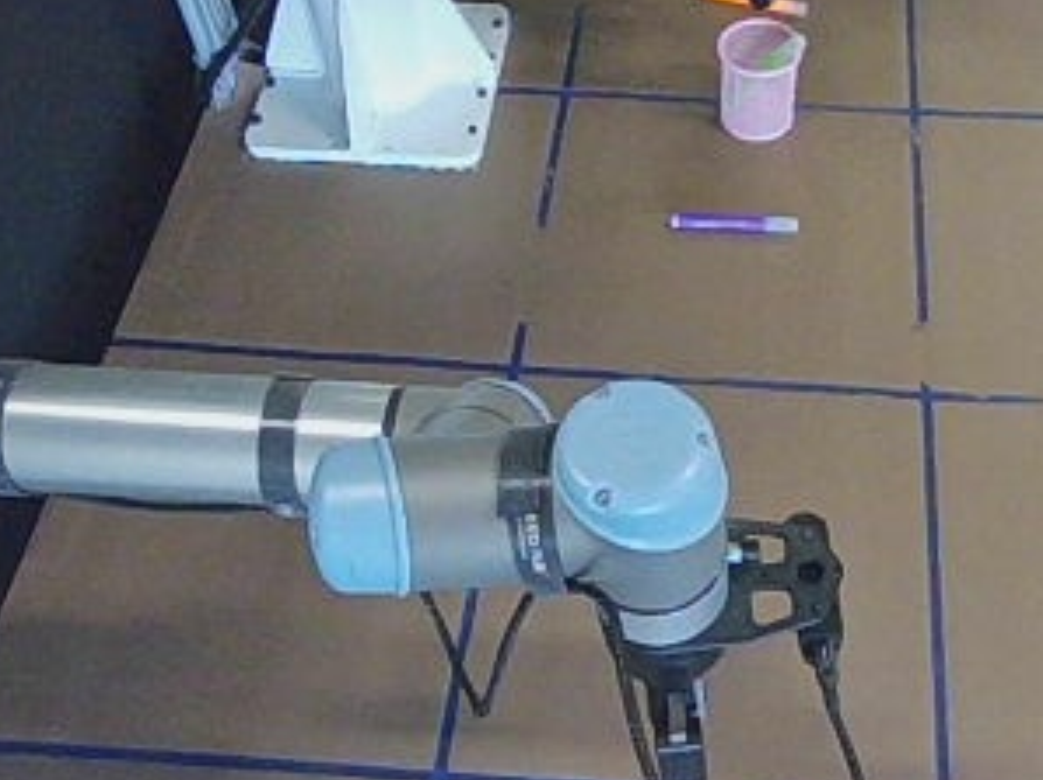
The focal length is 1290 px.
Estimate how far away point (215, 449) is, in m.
0.718
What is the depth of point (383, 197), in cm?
139.0
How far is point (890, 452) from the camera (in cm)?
119.9
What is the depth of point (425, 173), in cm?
140.3
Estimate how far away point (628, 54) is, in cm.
152.2
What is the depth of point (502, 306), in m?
1.302
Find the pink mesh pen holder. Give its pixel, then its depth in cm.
(757, 78), 139.6 cm
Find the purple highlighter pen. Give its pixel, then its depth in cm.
(684, 218), 136.0 cm
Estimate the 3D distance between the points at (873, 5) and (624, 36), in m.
0.307
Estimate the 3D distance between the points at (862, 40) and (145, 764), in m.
1.097
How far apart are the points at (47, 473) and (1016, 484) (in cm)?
80.3
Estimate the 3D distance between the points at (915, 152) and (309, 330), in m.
0.677
